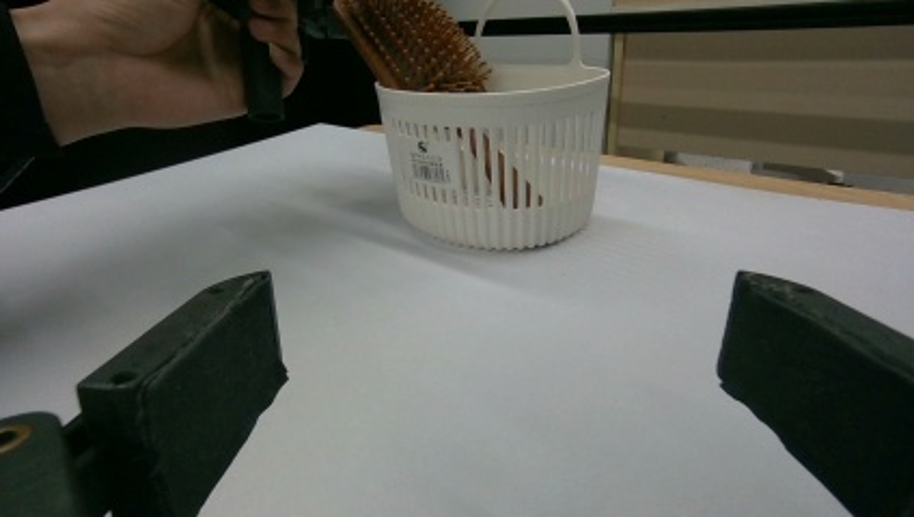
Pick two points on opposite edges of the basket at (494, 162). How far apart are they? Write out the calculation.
True size ≈ 15.1 cm
Edge pixels: (398, 196), (607, 98)
Size in the image = √((607 - 398)² + (196 - 98)²) = 231 px
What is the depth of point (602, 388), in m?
0.20
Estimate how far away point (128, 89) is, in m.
0.27
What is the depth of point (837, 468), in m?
0.07
